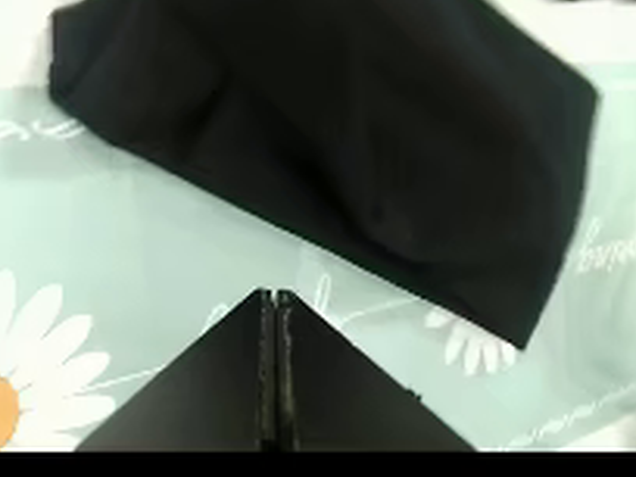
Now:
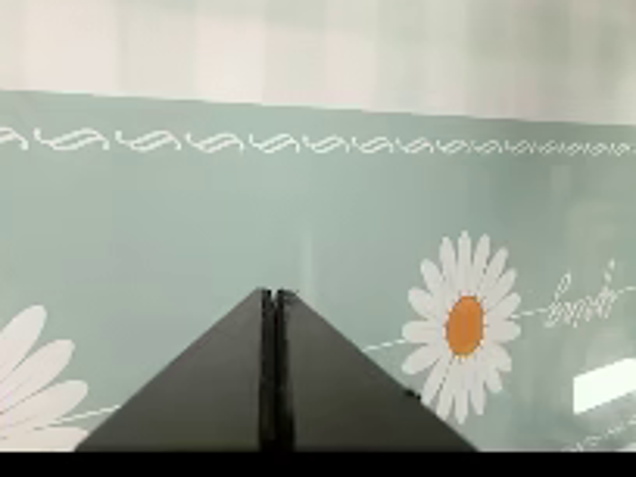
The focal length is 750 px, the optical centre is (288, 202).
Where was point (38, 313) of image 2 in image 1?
[56, 290]
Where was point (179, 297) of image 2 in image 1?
[191, 267]
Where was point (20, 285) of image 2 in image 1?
[36, 265]
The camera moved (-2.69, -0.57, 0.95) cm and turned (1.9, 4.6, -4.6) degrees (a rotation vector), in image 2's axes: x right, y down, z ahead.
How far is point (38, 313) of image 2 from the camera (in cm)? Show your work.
In image 1: (56, 290)
Lens distortion: small
Without the rotation = (56, 290) rotated by (-1.9, -4.6, 4.6) degrees = (-21, 296)
Parallax in x = -21 - 38 = -59 px
Pixels from centre = -21 - 288 = -309 px
Depth = (focal length * move right - pixels from centre * move ahead) / parallax = (750 * (-2.69) - (-309) * 0.95) / (-59) = (-2017.5 - (-293.55)) / (-59) = -1723.95 / (-59) = 29.2 cm
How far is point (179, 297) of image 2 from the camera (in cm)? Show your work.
In image 1: (191, 267)
Lens distortion: small
Without the rotation = (191, 267) rotated by (-1.9, -4.6, 4.6) degrees = (123, 283)
Parallax in x = 123 - 179 = -56 px
Pixels from centre = 123 - 288 = -165 px
Depth = (focal length * move right - pixels from centre * move ahead) / parallax = (750 * (-2.69) - (-165) * 0.95) / (-56) = (-2017.5 - (-156.75)) / (-56) = -1860.75 / (-56) = 33.2 cm
